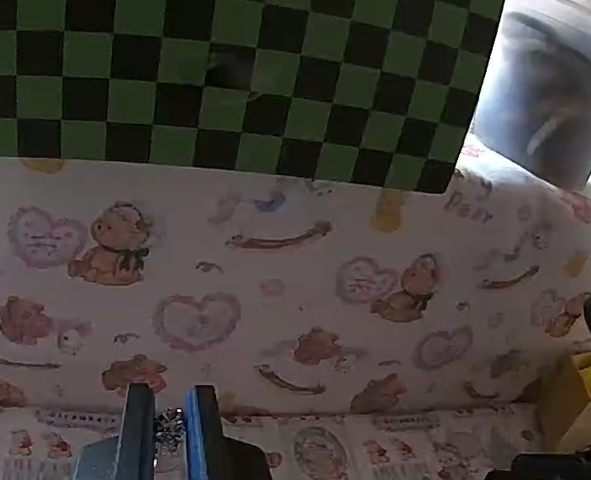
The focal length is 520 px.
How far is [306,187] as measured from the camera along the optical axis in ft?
0.630

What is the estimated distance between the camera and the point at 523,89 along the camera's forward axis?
0.245 m

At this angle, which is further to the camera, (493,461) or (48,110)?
(493,461)

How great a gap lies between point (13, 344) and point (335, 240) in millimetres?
142

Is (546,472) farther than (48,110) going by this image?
Yes

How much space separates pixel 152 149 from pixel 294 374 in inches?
5.63

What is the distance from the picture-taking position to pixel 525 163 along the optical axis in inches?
10.01

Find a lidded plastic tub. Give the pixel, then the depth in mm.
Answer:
(557, 83), 232 mm

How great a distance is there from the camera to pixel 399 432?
0.879 ft

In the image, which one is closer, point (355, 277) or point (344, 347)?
point (355, 277)

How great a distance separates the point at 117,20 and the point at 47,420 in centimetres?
18.2

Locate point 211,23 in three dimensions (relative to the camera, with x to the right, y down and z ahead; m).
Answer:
(-0.020, -0.059, 0.131)

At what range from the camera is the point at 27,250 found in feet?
0.565

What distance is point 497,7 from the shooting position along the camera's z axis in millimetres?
150

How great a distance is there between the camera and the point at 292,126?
15.5 cm

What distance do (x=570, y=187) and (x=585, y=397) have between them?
0.115 metres

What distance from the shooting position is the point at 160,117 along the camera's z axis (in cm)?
14.1

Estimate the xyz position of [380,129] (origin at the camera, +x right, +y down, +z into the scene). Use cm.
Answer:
(2.8, -3.5, 16.3)
